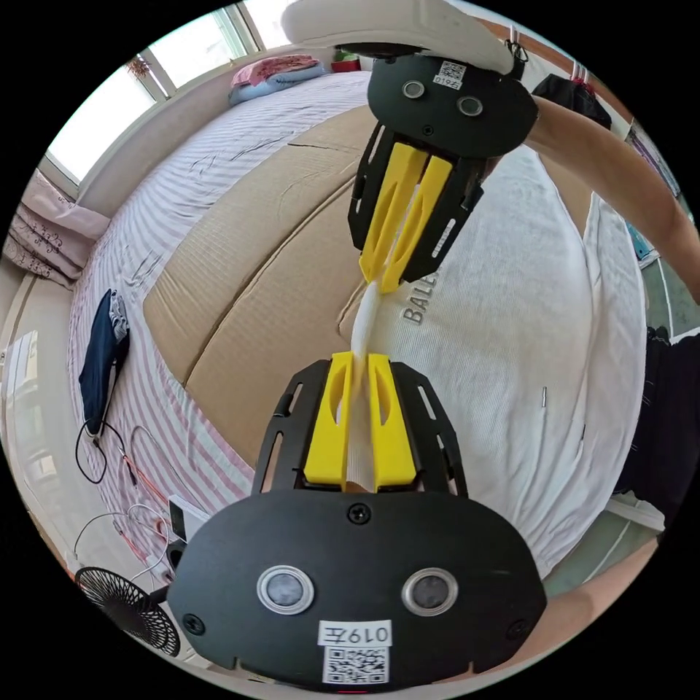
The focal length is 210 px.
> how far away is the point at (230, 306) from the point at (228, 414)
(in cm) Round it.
Roughly 17 cm in a straight line.
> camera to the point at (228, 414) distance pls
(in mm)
Somewhere near 269 mm.
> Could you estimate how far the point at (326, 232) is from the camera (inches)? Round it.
12 in or so.
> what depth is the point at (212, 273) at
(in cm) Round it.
Somewhere near 32 cm.
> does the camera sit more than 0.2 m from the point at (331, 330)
Yes
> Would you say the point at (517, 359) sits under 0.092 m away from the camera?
No
